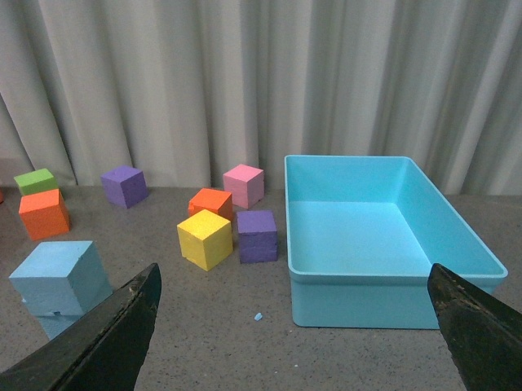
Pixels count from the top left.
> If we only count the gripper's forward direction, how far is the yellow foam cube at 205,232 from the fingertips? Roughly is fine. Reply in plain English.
Looking down the gripper's axis, the fingertips are behind the yellow foam cube at 205,232 by 31 centimetres.
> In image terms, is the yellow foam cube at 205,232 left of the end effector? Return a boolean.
true
